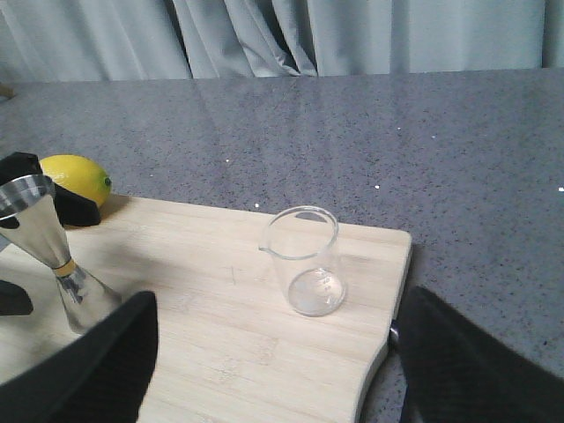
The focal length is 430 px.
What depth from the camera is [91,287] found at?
31.9 centimetres

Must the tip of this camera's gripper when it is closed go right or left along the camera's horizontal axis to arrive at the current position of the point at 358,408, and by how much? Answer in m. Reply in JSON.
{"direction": "right", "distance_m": 0.040}

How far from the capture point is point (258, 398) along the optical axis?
257 millimetres

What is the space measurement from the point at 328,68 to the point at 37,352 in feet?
1.68

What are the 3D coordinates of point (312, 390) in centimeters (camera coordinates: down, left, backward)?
(11.0, -1.6, -25.4)

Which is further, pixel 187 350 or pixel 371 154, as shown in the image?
pixel 371 154

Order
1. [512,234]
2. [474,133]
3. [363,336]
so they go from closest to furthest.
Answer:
[363,336]
[512,234]
[474,133]

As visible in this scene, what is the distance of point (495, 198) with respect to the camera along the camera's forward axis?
14.80 inches

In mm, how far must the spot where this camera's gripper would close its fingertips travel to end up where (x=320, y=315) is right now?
185

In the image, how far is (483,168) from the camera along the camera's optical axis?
410 mm

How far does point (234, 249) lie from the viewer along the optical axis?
36.2 centimetres

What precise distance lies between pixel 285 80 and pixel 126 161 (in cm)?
26.9

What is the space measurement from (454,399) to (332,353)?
0.19 m

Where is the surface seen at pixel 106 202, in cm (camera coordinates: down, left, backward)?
(0.0, 18.8, -45.5)

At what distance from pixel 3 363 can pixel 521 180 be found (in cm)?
44.4

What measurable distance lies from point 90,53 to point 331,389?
0.79 metres

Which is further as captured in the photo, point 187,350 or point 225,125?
point 225,125

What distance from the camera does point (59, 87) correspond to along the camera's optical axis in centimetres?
84.9

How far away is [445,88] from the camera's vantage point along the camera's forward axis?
54.8 centimetres

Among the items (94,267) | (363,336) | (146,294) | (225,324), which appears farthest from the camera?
(94,267)

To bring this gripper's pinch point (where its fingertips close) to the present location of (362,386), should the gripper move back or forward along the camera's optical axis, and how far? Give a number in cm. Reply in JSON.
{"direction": "forward", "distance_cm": 13.4}

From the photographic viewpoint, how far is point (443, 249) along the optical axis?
1.124 feet

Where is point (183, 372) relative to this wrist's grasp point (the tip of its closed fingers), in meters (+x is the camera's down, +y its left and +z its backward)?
(0.078, 0.066, -0.163)

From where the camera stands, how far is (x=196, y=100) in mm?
673

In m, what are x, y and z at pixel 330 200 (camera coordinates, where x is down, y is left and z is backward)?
(-0.002, -0.044, -0.418)

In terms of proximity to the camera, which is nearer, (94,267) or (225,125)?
(94,267)

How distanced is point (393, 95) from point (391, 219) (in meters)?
0.24
